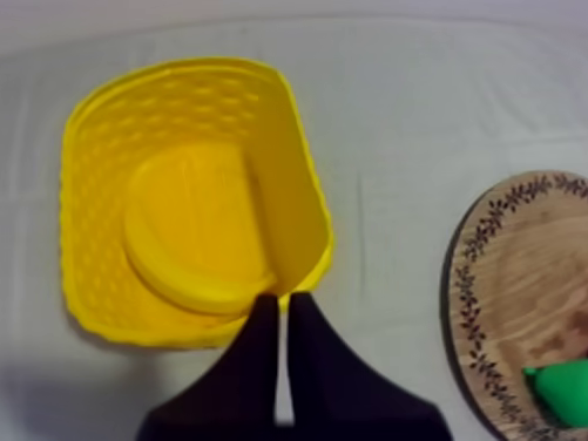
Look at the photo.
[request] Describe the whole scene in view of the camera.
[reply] A yellow basket with a curved yellow banana inside sits on a pale, whitish surface. To the right, partly out of view, is a round wooden board with a dark leafy border and a green object on it. Dark gripper fingers reach in from the bottom edge.
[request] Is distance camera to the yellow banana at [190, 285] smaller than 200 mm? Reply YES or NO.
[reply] NO
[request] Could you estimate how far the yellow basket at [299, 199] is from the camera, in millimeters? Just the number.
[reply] 358
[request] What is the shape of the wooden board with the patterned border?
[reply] Round
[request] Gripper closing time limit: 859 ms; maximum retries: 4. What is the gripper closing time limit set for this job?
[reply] 859 ms
